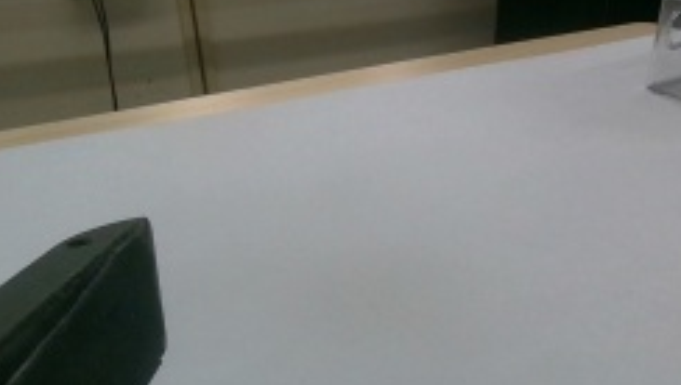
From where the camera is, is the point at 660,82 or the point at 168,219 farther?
the point at 660,82

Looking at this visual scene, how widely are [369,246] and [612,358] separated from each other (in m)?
0.12

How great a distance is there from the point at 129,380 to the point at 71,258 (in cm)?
1.9

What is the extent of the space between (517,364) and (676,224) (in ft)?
0.45

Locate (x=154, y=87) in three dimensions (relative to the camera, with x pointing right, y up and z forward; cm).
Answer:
(-44.6, 25.4, 151.6)

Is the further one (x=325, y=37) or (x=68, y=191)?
(x=325, y=37)

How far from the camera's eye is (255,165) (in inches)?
14.31

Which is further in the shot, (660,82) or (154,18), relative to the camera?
(154,18)

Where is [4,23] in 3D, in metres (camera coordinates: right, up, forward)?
(-0.689, 0.348, 1.307)

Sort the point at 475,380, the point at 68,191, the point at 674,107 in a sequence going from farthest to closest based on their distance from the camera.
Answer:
1. the point at 674,107
2. the point at 68,191
3. the point at 475,380

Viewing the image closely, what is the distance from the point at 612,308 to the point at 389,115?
227 mm

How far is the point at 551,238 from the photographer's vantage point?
0.28 meters

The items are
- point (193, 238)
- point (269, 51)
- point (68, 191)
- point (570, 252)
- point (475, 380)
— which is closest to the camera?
point (475, 380)

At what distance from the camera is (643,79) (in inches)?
18.74

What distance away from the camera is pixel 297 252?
284mm

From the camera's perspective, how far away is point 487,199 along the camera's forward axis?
318mm

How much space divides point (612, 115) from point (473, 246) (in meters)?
0.20

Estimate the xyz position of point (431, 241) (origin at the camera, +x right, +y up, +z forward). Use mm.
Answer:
(44, -23, 286)

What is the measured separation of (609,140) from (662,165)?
41 millimetres

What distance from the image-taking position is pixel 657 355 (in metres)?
0.21

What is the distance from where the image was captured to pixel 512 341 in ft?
0.73

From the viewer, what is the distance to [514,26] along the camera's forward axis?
151.2 centimetres

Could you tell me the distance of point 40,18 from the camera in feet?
4.37
